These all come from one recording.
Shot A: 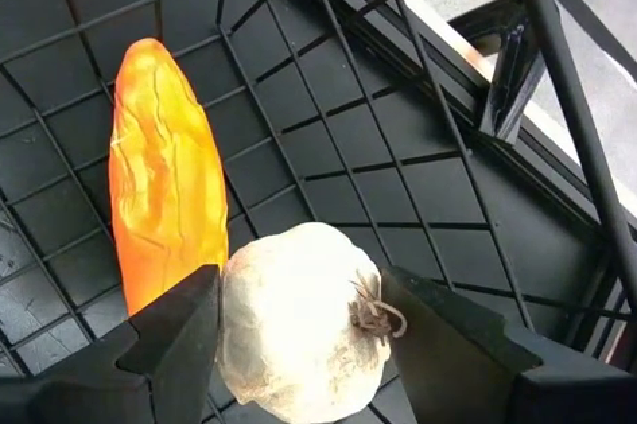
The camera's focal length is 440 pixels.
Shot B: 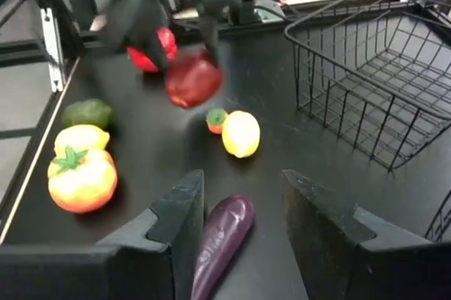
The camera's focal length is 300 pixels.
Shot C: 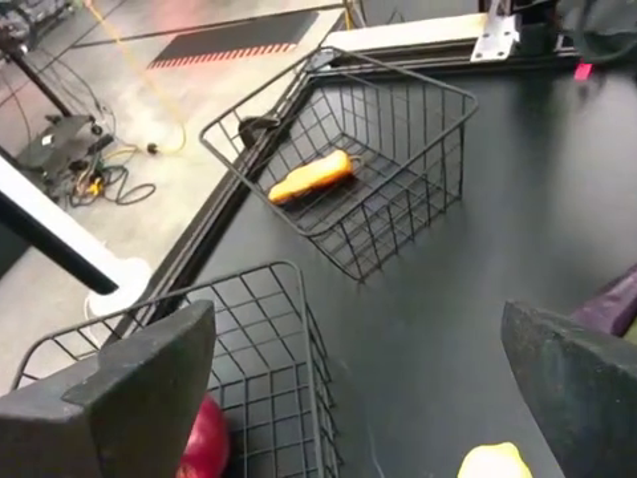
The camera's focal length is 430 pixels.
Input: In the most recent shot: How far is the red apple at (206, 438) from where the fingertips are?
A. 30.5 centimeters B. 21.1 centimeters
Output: A
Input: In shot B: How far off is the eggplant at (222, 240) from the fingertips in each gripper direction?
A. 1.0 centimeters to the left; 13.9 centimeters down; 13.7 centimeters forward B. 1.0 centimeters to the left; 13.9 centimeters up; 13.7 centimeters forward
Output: A
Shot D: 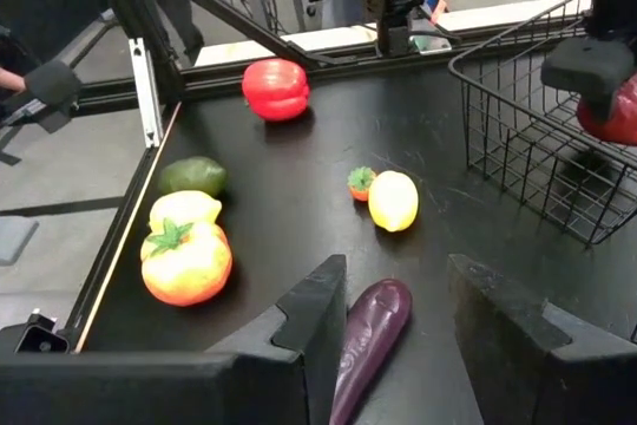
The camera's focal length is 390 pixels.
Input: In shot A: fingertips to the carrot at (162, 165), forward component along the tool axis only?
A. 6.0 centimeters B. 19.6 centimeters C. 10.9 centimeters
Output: A
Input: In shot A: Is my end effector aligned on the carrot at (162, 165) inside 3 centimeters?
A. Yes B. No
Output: B
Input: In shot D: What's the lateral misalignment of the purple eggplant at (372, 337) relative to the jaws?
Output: 0.9 centimeters to the left
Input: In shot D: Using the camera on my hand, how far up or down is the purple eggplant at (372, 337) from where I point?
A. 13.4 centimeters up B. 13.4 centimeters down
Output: B
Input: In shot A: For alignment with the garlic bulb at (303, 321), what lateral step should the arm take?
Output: 0.3 centimeters to the left
